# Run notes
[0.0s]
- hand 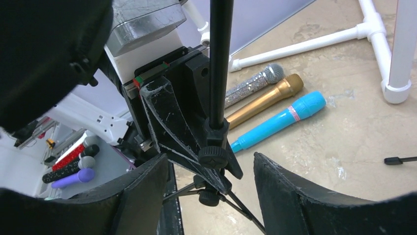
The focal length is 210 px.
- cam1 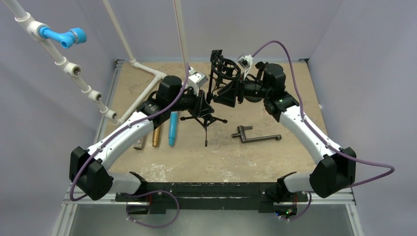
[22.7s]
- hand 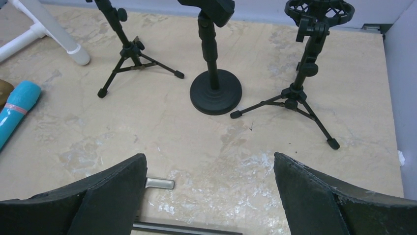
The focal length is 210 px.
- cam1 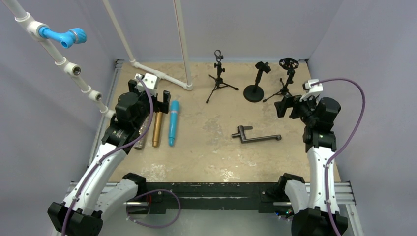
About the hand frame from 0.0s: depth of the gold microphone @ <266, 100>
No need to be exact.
Approximately 20 inches
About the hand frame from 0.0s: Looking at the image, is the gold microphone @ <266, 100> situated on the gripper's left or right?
Right
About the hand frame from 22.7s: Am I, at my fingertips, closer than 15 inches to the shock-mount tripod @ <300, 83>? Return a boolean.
True
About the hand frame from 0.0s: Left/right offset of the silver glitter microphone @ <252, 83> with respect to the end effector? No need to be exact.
Right: 4 inches
